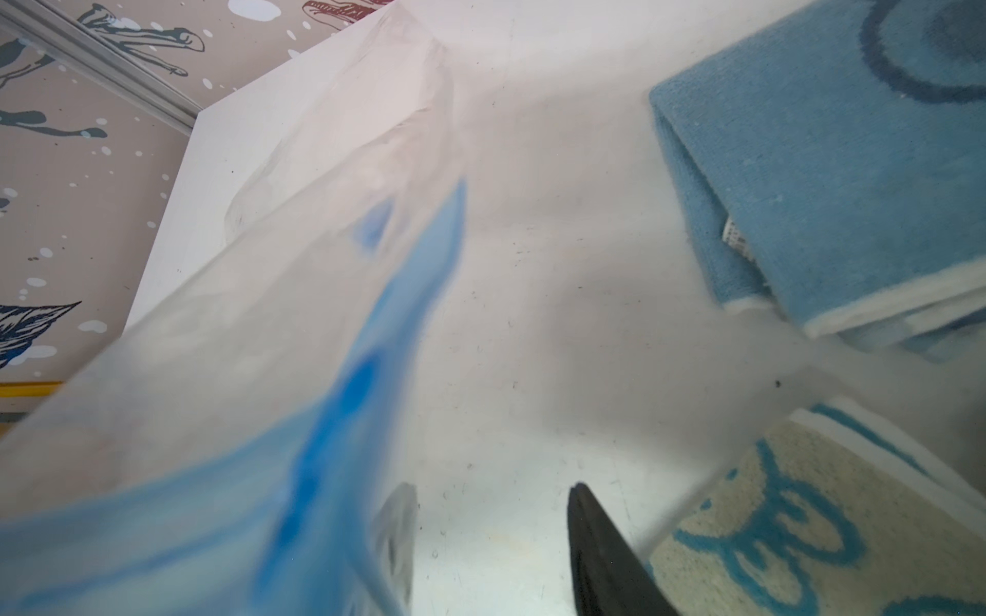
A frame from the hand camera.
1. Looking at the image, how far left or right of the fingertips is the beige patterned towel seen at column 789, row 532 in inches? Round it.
right by 4 inches
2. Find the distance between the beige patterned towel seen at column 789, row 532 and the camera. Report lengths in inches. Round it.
around 4 inches
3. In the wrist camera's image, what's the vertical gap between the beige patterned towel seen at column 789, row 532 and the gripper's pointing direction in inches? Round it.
down by 1 inch
